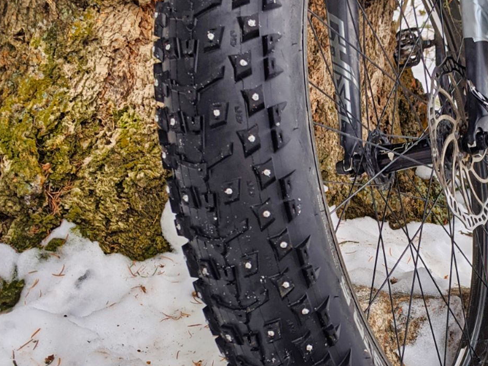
Let me know the depth of the disc brake rotor. Answer in millimeters. Digits only.
720
Work out how far the suspension fork leg at x=343, y=25 is from the camera's viewpoint. Answer in millimeters. Digits only.
819
